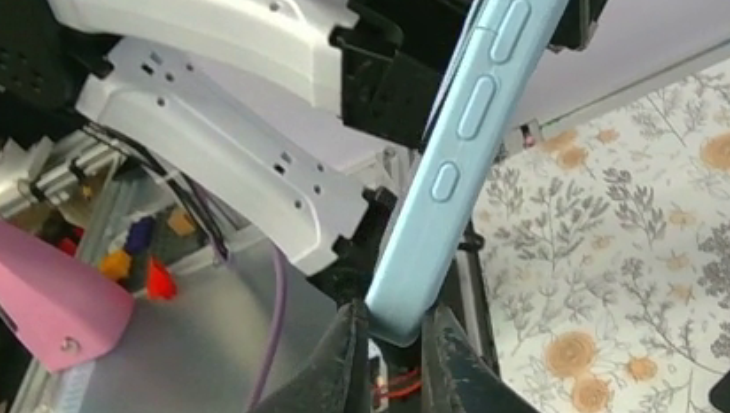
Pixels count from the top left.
Which one's further back, the spot at pixel x=559, y=280 or the spot at pixel x=610, y=54?
[A] the spot at pixel x=610, y=54 [B] the spot at pixel x=559, y=280
[A]
Now find how far the spot at pixel x=559, y=280 is from the spot at pixel x=504, y=188.
[A] 9.1 inches [B] 5.7 inches [C] 23.7 inches [D] 14.7 inches
[B]
Work out whether the spot at pixel x=608, y=353 or the spot at pixel x=61, y=211 is the more distant one.
[A] the spot at pixel x=608, y=353 [B] the spot at pixel x=61, y=211
[B]
At what distance from the camera does the spot at pixel x=59, y=179 appear?
[A] 183.4 inches [B] 99.6 inches [C] 54.0 inches
[C]
